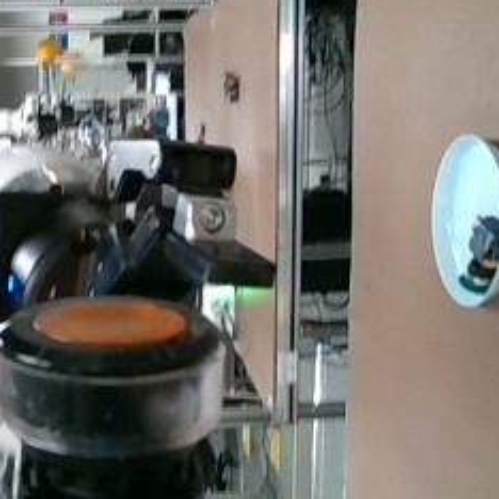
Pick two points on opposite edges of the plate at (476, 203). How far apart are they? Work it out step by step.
Physical span ≈ 17.8 cm
Edge pixels: (475, 137), (475, 306)
Apparent span = 306 − 137 = 169 px
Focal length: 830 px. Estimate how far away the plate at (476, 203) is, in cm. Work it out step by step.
Depth = focal length × physical span / apparent span = 830 × 17.8 / 169 = 87.4 cm
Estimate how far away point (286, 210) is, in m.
1.980
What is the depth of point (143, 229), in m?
0.292
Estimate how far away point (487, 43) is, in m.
0.866
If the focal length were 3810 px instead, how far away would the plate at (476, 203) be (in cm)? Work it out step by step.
Depth = focal length × physical span / apparent span = 3810 × 17.8 / 169 = 401.3 cm
